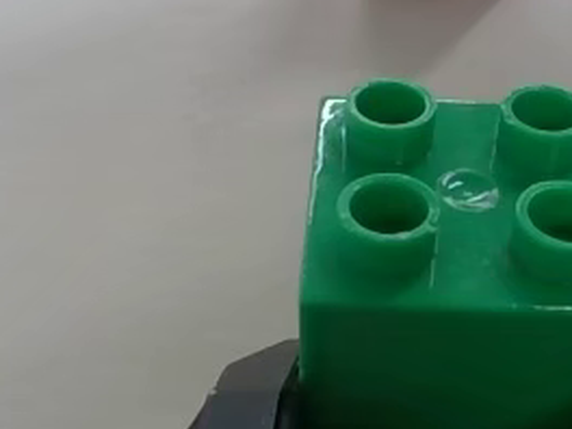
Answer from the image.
Find the depth of pixel 410,358. Measure in mm. Looks like 75 millimetres.
Out of pixel 317,74 and pixel 495,421, which is closer in? pixel 495,421
Pixel 341,18 is less than 130 millimetres from camera, true? nope
Please tell me the depth of pixel 332,425 as seen from the camera. Measure in mm. Roughly 81 millimetres.
